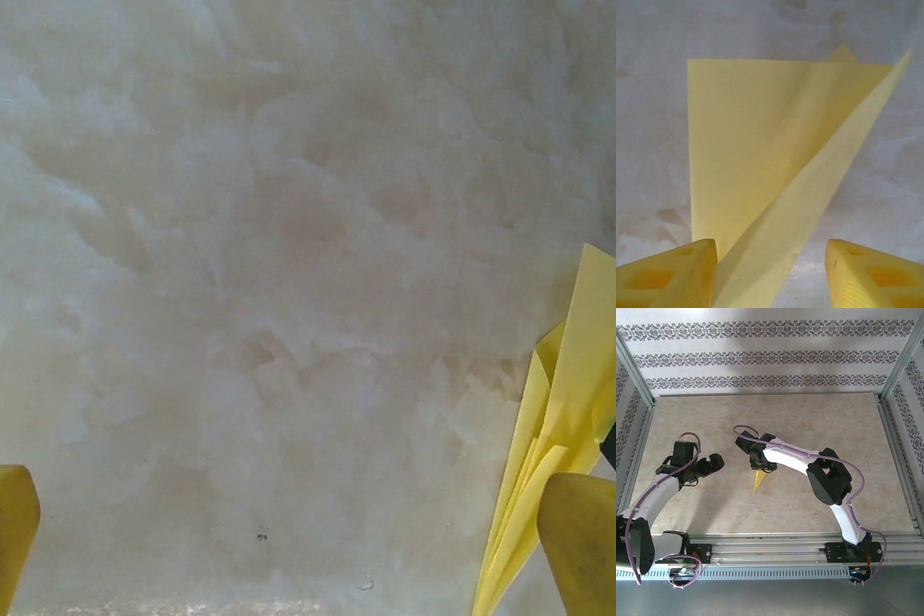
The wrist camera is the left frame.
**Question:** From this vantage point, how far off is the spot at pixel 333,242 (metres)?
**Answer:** Somewhere near 0.204 m.

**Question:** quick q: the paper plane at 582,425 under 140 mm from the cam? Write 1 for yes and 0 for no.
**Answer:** 0

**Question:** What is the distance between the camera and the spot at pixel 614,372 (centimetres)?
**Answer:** It's 29.4 cm away.

